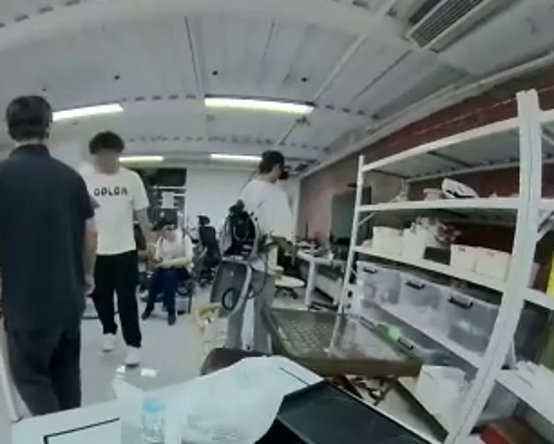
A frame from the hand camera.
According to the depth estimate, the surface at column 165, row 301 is 2.79 m from the camera.
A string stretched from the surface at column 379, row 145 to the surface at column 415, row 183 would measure 1.09 m.
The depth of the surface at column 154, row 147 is 5.31 m.
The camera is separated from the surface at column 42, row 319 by 0.61 m.
